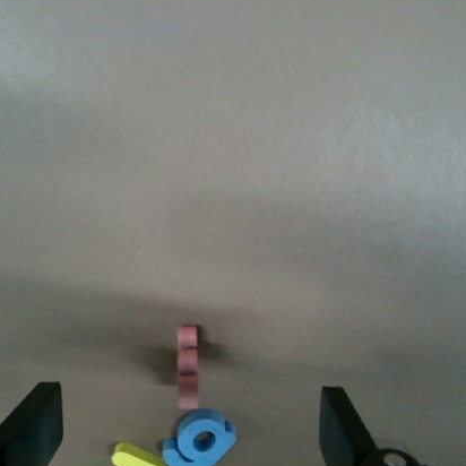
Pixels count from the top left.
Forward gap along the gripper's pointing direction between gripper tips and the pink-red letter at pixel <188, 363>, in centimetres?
Approximately 2.2 centimetres.
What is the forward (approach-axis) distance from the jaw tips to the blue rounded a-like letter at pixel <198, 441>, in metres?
Estimated 0.043 metres.
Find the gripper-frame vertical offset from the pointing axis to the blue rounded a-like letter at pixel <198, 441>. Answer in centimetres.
Go 3.8 centimetres down.
